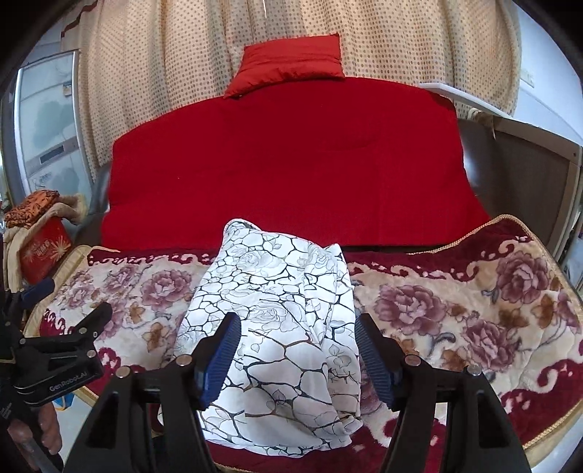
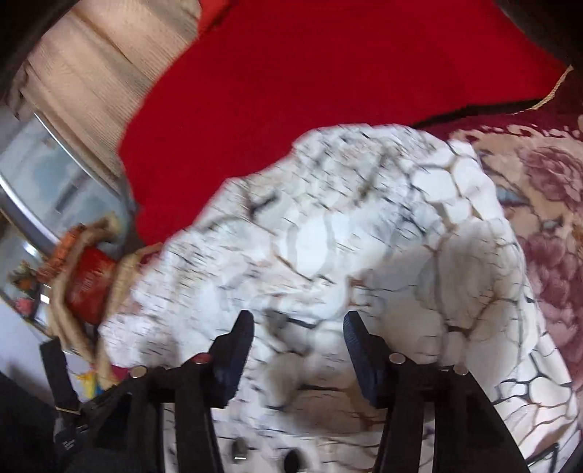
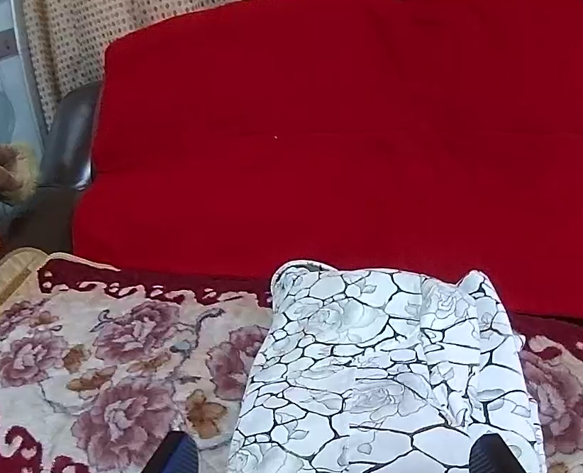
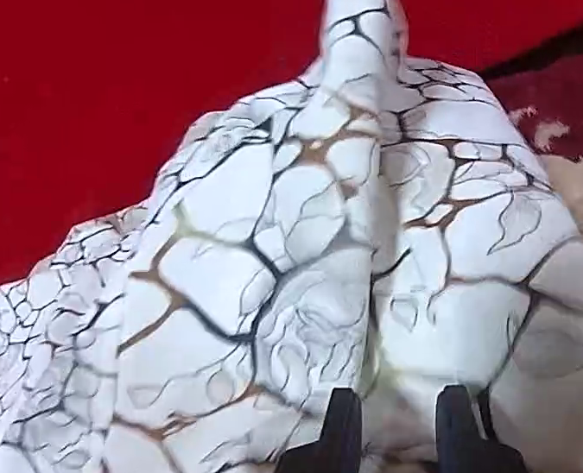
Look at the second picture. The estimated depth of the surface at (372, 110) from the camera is 288mm.
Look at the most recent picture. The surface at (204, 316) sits 158mm from the camera.
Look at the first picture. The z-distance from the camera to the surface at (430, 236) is 514mm.
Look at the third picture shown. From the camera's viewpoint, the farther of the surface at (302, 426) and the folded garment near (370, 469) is the surface at (302, 426).
